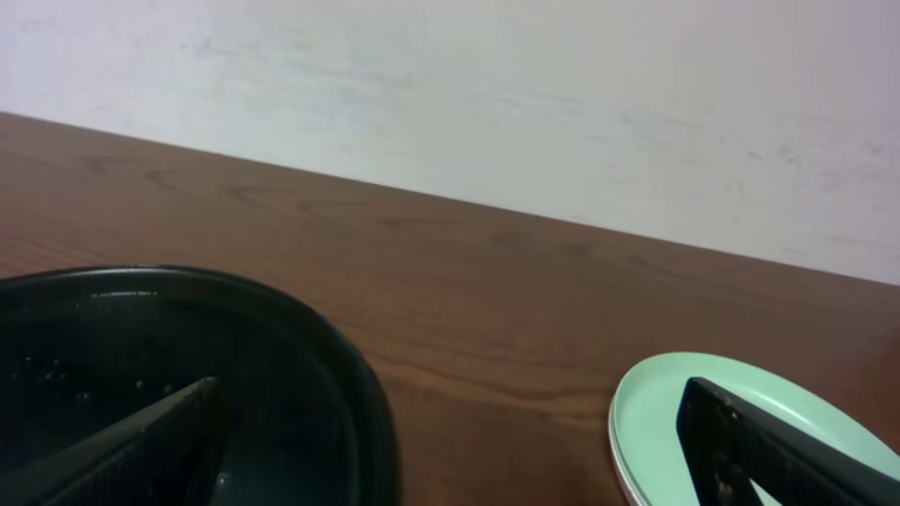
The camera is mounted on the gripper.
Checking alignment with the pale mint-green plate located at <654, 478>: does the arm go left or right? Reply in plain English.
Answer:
The lateral correction needed for the pale mint-green plate located at <654, 478> is to the right.
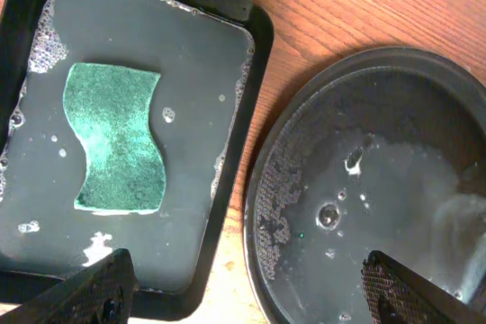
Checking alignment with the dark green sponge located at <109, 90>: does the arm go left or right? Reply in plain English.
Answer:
The lateral correction needed for the dark green sponge located at <109, 90> is to the left.
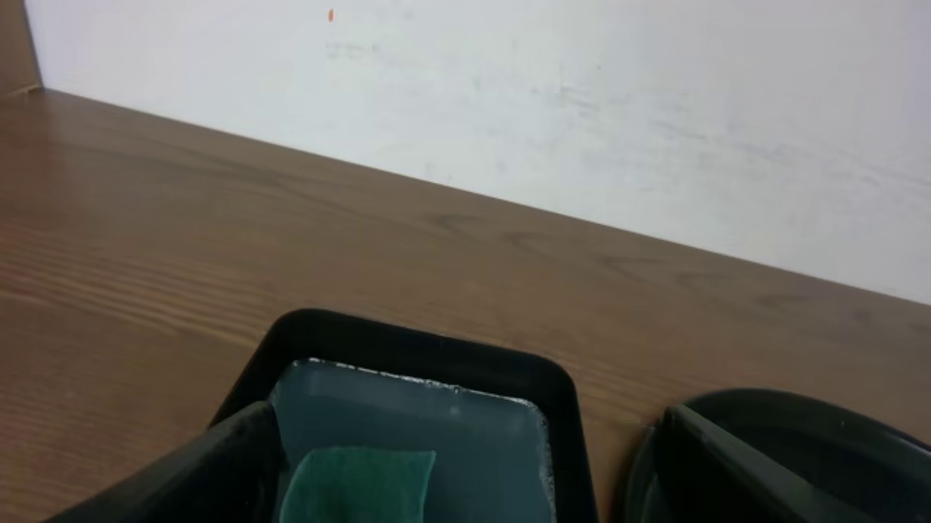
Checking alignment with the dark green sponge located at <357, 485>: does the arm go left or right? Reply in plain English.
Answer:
The lateral correction needed for the dark green sponge located at <357, 485> is to the left.
